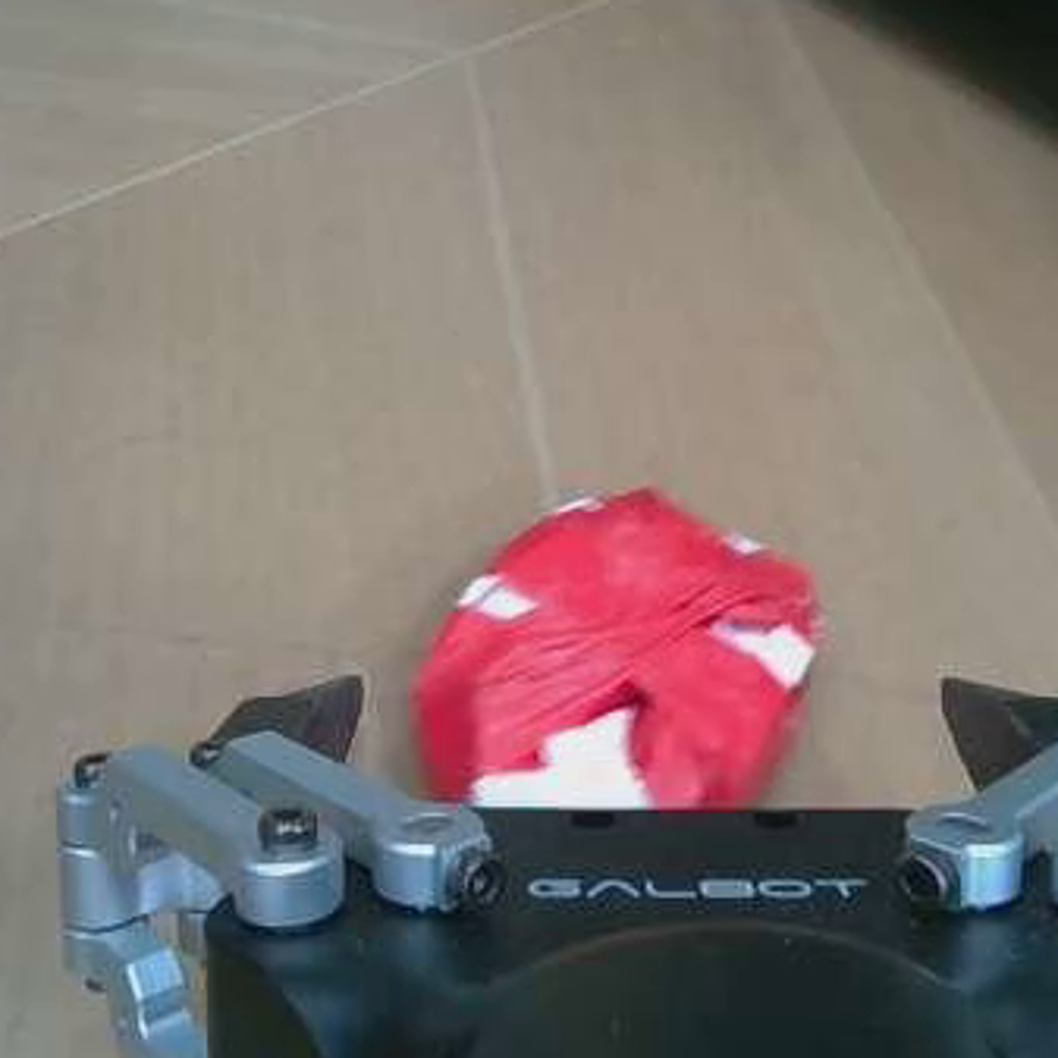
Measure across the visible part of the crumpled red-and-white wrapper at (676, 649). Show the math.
Real size ≈ 7.1 cm
Edges: (435, 643), (815, 654)
Apparent size = √((815 − 435)² + (654 − 643)²) = 380 px
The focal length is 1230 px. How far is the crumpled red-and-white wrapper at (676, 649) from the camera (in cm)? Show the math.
Depth = focal length × real size ÷ apparent size = 1230 × 7.1 ÷ 380 = 23.0 cm
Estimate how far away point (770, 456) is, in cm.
31.3
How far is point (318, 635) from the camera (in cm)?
23.7
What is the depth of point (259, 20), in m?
0.390
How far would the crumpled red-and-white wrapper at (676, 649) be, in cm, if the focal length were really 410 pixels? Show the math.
Depth = focal length × real size ÷ apparent size = 410 × 7.1 ÷ 380 = 7.7 cm
